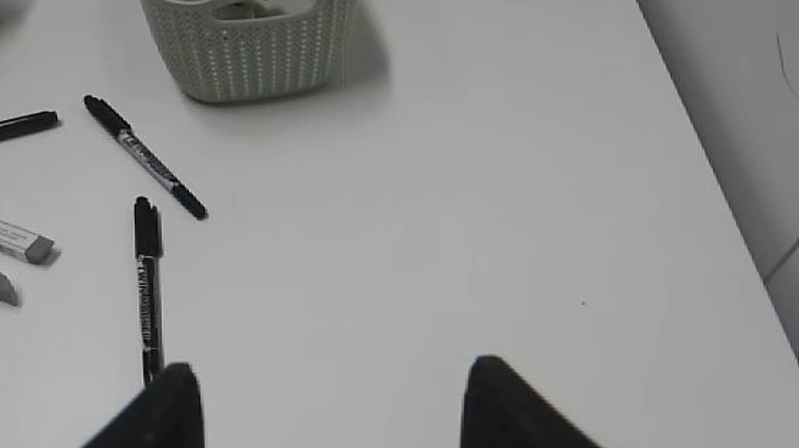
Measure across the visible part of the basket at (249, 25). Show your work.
Physical span ~ 13.4 cm
Edge pixels: (149, 26), (350, 26)
Span in pixels = 350 - 149 = 201 px
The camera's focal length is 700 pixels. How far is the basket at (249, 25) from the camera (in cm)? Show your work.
Distance from the camera = focal length * physical span / span in pixels = 700 * 13.4 / 201 = 46.7 cm
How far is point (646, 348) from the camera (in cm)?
40.1
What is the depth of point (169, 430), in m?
0.097
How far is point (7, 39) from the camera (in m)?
0.551
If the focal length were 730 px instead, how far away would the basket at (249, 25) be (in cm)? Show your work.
Distance from the camera = focal length * physical span / span in pixels = 730 * 13.4 / 201 = 48.7 cm
